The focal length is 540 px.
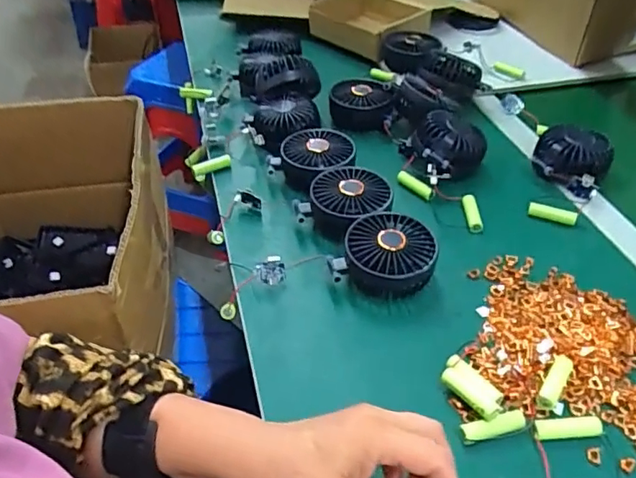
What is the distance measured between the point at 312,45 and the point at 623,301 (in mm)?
613

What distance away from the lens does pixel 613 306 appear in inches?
19.73

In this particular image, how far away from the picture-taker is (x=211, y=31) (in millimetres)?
940

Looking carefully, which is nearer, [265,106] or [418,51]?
[265,106]

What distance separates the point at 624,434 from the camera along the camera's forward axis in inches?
16.23

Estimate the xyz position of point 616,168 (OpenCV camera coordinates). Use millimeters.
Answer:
(493, -116, 898)

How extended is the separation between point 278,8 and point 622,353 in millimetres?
721

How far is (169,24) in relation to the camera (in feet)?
6.193

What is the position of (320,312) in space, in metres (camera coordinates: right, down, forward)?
(0.002, 0.068, 0.498)

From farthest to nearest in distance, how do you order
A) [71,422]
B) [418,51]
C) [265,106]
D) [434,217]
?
[418,51] → [265,106] → [434,217] → [71,422]

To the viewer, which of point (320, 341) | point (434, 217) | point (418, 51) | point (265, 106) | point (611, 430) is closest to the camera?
point (611, 430)

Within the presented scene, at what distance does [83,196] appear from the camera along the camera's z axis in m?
0.738

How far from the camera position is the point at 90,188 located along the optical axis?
0.732 m

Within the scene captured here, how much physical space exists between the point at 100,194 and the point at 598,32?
787mm

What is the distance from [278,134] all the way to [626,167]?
59.9cm

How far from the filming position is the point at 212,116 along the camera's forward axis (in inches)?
29.13

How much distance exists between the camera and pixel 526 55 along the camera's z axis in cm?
94.1

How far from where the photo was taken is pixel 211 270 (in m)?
1.528

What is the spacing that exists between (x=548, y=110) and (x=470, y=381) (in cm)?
58.9

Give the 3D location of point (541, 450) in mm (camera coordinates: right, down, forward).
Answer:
(166, 157, 403)

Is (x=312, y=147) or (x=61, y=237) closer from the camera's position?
(x=312, y=147)

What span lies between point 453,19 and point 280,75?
0.397 m

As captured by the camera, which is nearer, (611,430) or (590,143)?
(611,430)
